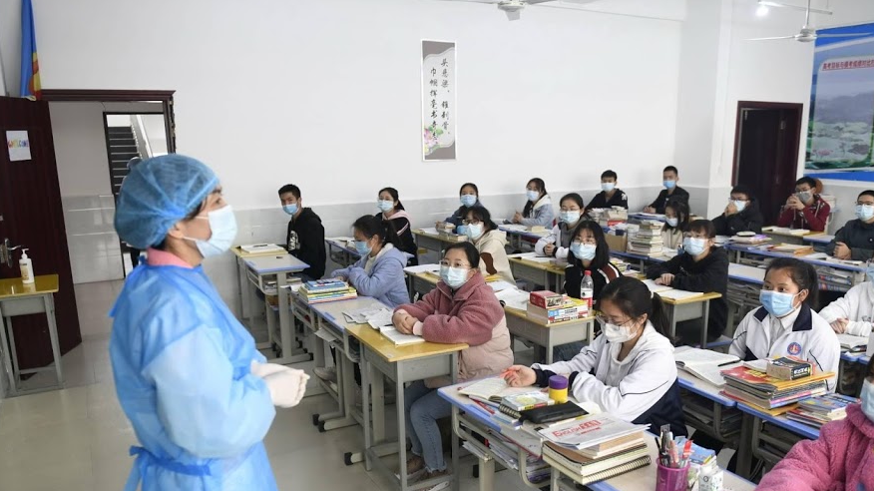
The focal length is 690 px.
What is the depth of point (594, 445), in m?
2.197
